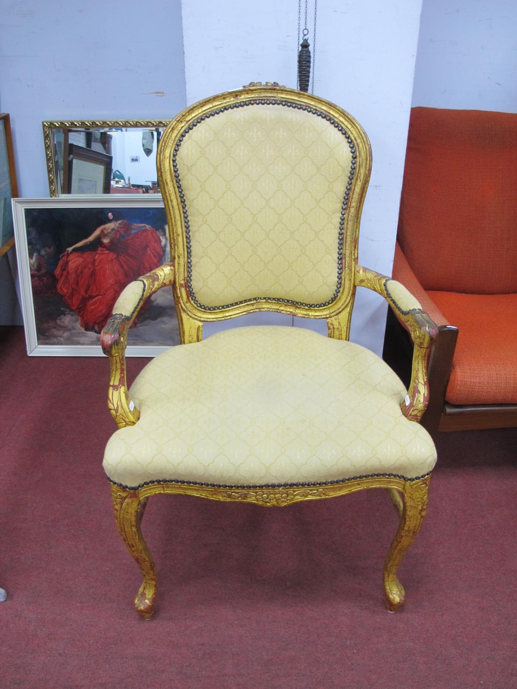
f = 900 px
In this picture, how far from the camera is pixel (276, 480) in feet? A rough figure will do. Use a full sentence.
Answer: The camera is separated from pixel (276, 480) by 6 feet.
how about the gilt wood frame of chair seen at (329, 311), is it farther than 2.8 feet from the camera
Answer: Yes
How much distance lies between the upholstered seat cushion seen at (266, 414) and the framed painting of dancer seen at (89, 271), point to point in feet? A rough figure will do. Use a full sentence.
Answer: The segment joining the upholstered seat cushion seen at (266, 414) and the framed painting of dancer seen at (89, 271) has a length of 4 feet.
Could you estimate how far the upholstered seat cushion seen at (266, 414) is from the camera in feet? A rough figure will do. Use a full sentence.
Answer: In this image, the depth of the upholstered seat cushion seen at (266, 414) is roughly 6 feet.
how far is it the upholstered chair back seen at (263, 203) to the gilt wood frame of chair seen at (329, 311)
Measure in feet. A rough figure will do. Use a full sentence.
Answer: distance from the upholstered chair back seen at (263, 203) to the gilt wood frame of chair seen at (329, 311) is roughly 1 foot
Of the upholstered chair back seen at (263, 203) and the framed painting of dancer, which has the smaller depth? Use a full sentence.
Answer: The nearer to the camera, of the upholstered chair back seen at (263, 203) and the framed painting of dancer, is the upholstered chair back.
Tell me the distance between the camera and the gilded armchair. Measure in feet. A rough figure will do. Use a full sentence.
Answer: The gilded armchair has a depth from the camera of 6 feet.
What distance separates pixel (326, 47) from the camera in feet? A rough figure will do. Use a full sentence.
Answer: Relative to the camera, pixel (326, 47) sits at a depth of 7 feet.
